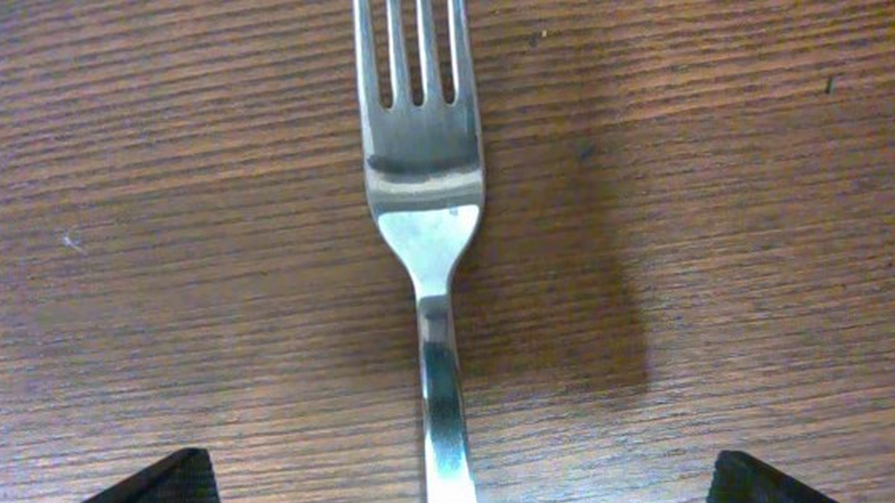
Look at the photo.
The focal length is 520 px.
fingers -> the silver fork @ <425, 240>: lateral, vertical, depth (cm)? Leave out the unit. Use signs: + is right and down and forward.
(-0.7, -3.3, +3.5)

